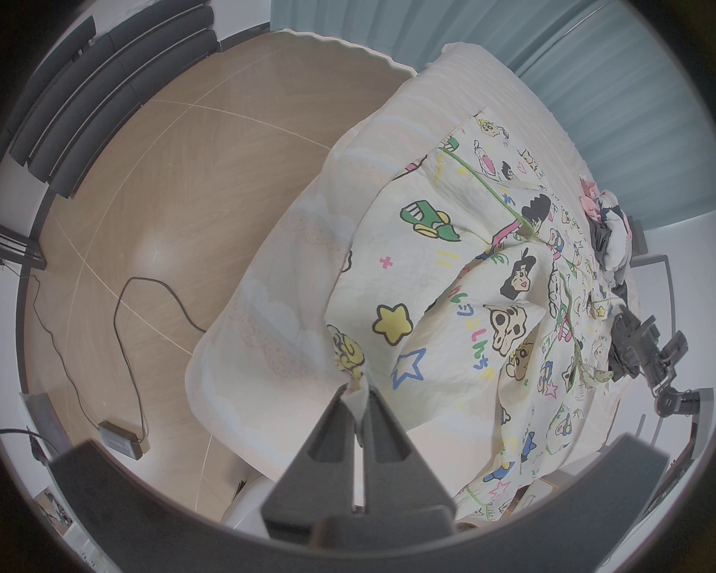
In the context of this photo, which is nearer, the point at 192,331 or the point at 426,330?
the point at 426,330

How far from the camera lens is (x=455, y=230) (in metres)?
0.135

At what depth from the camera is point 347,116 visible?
25.56 inches

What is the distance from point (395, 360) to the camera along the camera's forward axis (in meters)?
0.096

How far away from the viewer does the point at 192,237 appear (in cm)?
46.3

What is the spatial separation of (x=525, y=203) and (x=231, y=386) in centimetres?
26.3

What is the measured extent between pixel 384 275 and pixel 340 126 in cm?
82.2

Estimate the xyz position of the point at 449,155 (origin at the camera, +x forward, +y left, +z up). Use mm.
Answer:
(117, -69, 97)

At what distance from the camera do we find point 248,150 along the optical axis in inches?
20.96

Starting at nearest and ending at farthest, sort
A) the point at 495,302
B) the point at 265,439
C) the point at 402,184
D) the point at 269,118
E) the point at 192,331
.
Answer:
1. the point at 265,439
2. the point at 495,302
3. the point at 402,184
4. the point at 192,331
5. the point at 269,118

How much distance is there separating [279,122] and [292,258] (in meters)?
0.798

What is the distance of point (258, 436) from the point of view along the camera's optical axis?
9.8cm

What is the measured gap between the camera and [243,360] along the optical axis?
10.7cm

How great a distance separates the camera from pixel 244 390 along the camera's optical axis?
0.340ft

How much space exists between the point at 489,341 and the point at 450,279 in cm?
4.6

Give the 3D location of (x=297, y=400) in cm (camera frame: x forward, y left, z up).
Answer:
(10.5, 3.7, -7.0)

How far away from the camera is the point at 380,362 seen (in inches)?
3.78

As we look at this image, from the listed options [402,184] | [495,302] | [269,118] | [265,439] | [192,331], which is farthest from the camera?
[269,118]

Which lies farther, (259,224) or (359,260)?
(259,224)

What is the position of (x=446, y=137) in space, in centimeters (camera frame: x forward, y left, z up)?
(17.9, -10.5, 17.4)

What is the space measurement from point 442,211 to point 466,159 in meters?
0.115

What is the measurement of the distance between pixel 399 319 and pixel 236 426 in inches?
5.10

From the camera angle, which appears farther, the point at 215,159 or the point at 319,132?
the point at 319,132
